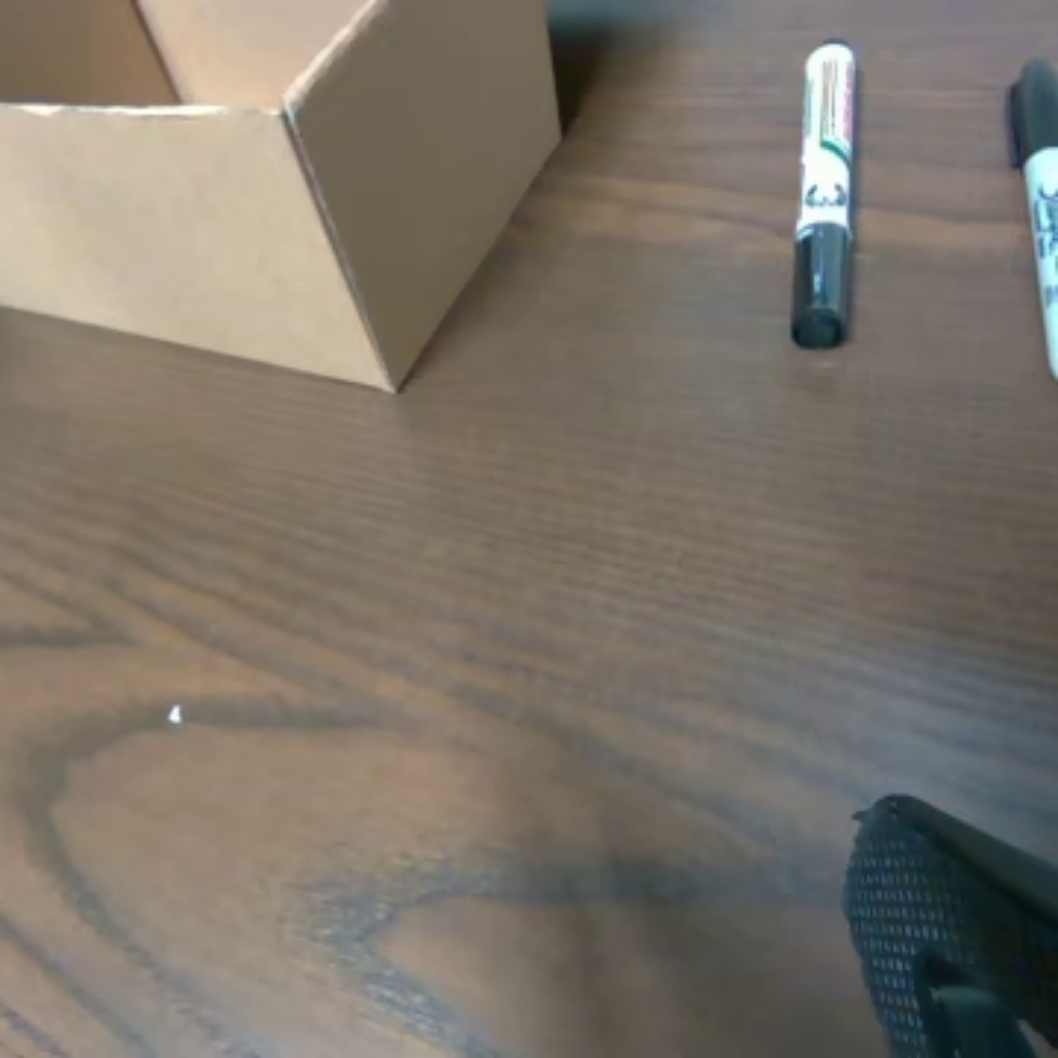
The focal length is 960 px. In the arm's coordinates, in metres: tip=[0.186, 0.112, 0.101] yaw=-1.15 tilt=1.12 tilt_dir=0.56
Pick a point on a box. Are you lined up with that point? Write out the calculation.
Box: at (218, 174)
Going straight down, the gripper lands: below the image
Error right in the image: about -0.057 m
Error up in the image: about 0.194 m
Image right, in the arm's axes = (cos(yaw), sin(yaw)) = (cos(-1.15), sin(-1.15)) = (0.408, -0.913)
Image up, in the arm's axes = (-sin(yaw), cos(yaw)) = (0.913, 0.408)
Move = error right * image right + error up * image up = -0.057 * (0.408, -0.913) + 0.194 * (0.913, 0.408) = (0.154, 0.131) m
Goal = tip + move = (0.186, 0.112) + (0.154, 0.131) = (0.340, 0.243) m
Distance to move = sqrt(0.154^2 + 0.131^2) = 0.202 m
Lined up (within 0.02 m)? 0.202 >= 0.02, so no
